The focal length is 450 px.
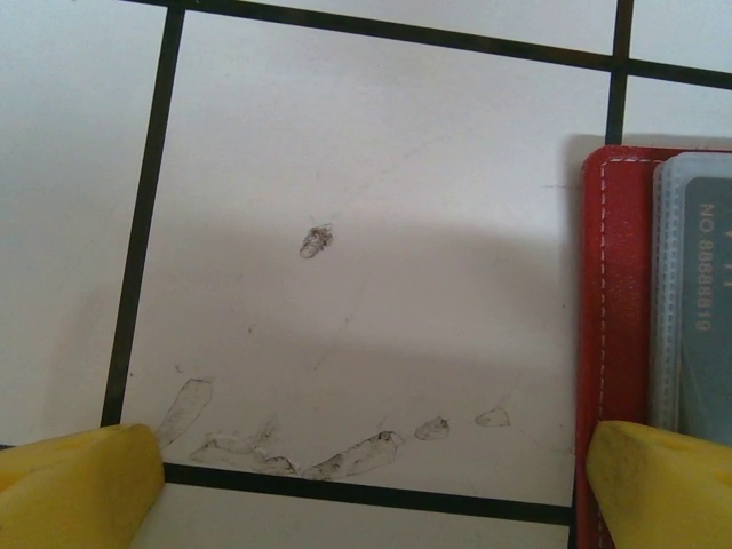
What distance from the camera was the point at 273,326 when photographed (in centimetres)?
9.5

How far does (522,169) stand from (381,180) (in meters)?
0.031

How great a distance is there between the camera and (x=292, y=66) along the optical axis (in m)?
0.098

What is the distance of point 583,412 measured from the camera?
94mm

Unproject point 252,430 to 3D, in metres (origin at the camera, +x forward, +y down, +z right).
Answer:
(0.094, 0.032, -0.023)

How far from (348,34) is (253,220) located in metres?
0.046

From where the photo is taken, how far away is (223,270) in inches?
3.75

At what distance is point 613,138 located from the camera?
3.96 inches

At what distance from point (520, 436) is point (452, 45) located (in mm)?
87

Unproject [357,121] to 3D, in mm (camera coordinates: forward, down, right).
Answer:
(98, -34, -1)

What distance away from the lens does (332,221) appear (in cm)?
9.7

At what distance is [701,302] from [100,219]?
124 mm

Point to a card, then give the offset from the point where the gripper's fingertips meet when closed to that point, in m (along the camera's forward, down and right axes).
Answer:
(703, 286), offset (-0.005, -0.032, 0.066)

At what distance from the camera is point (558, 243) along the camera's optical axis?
3.88 inches

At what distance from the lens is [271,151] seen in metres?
0.097
